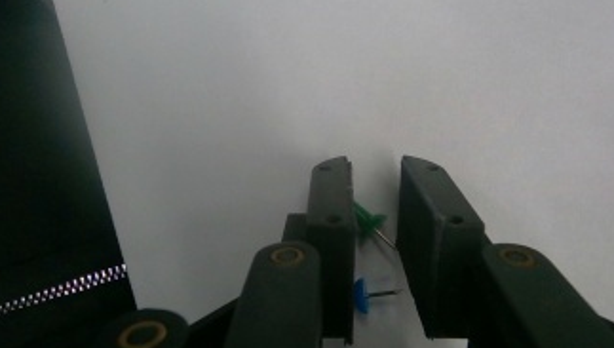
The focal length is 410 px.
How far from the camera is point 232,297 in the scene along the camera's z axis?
0.383ft

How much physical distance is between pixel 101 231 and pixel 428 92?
105mm

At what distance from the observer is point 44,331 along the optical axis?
0.413 feet

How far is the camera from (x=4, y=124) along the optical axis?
138mm

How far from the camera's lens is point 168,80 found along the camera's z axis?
128 mm

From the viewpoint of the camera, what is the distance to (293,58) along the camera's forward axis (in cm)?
12.3

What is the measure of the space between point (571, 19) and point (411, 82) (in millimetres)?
49

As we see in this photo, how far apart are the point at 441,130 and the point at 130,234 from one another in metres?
0.094

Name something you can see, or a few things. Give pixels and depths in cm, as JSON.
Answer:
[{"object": "green pushpin", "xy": [369, 221], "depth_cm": 11.2}, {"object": "blue pushpin", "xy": [364, 295], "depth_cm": 10.9}]

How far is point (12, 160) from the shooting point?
0.445 ft

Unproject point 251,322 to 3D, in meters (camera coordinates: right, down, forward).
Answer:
(-0.007, 0.020, 0.056)

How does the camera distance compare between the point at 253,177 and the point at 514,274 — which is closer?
the point at 514,274

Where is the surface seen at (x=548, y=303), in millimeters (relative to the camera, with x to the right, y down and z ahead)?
(34, 18, 55)

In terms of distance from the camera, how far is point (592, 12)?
112 millimetres

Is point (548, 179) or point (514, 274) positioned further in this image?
point (548, 179)

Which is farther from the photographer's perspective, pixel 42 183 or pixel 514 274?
pixel 42 183

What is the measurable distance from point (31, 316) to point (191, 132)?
7.2 cm

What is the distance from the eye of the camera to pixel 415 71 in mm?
117
